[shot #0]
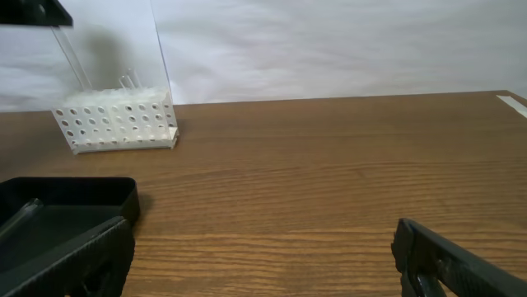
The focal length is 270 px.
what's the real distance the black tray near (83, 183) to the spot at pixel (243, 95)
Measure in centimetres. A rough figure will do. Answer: 37
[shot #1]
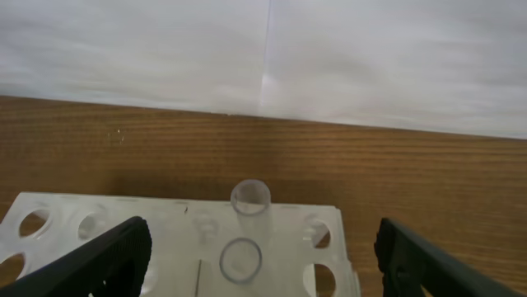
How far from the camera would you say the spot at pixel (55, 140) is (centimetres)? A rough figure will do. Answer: 28
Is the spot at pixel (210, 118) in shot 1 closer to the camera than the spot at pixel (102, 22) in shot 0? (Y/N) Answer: Y
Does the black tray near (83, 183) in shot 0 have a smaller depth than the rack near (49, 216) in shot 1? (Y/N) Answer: N
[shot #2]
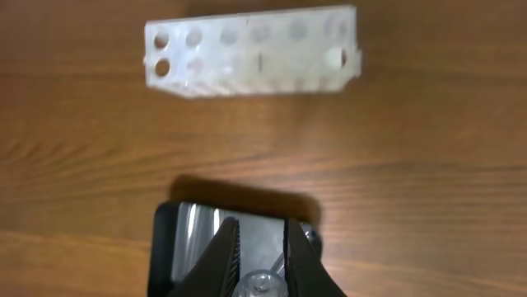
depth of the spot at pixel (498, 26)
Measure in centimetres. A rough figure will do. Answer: 28
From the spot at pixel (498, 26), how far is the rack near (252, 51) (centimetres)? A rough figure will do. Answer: 26
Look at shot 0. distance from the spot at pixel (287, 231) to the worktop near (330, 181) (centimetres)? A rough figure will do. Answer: 11
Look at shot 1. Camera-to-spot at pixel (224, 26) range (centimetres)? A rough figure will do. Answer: 23
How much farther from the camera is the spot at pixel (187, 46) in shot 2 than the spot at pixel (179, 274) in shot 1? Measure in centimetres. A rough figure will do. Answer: 9
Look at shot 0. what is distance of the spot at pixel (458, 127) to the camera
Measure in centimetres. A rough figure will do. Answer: 48
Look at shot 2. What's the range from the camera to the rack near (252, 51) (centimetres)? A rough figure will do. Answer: 22
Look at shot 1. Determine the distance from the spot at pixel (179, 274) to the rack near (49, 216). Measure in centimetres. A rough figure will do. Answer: 8
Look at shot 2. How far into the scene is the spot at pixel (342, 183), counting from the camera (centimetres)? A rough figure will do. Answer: 31
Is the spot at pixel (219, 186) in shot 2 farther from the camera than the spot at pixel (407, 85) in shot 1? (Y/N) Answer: Y
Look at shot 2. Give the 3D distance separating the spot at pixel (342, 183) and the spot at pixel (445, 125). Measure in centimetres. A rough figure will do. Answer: 13
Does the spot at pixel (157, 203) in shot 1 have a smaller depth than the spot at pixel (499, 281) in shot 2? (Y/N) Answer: Y
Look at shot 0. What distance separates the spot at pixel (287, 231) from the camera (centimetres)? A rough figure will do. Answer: 31
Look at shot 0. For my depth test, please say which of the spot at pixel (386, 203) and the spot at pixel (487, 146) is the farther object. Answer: spot at pixel (487, 146)
